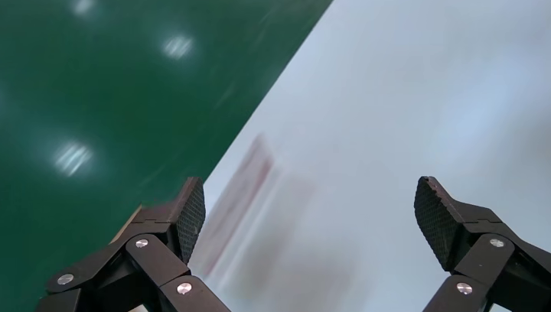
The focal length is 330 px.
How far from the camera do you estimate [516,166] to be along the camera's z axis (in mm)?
423

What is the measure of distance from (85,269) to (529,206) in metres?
0.48

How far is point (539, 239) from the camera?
384 mm

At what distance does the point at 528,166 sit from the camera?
1.382 ft

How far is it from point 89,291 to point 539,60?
609 millimetres

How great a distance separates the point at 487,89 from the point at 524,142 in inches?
3.57

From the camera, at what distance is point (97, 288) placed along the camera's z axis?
3.71 inches

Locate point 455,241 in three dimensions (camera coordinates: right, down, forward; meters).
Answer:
(0.066, 0.031, 0.119)

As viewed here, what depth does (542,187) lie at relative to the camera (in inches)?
16.10

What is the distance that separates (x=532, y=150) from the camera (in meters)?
0.43

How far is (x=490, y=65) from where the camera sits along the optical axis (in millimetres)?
485

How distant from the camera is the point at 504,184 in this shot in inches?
16.35

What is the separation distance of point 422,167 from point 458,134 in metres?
0.07

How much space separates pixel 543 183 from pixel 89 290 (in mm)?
506

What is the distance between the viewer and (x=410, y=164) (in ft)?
1.45

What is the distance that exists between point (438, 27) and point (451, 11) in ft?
0.13

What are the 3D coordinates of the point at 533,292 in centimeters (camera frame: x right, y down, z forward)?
(7.6, 4.0, 9.4)

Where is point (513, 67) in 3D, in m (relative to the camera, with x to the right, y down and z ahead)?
(0.347, -0.129, 0.478)
